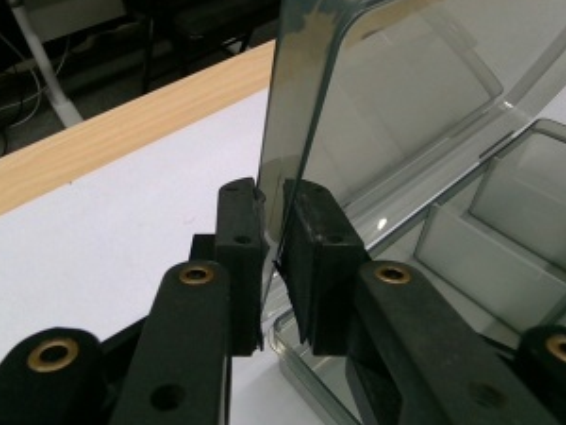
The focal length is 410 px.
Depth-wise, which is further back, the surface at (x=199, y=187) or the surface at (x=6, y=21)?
The surface at (x=6, y=21).
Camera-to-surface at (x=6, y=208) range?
Approx. 279 millimetres.
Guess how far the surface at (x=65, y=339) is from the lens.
Approx. 59 millimetres.
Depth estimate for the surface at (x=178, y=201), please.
Approx. 256 millimetres.
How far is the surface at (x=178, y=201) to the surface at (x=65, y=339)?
Approx. 202 millimetres.
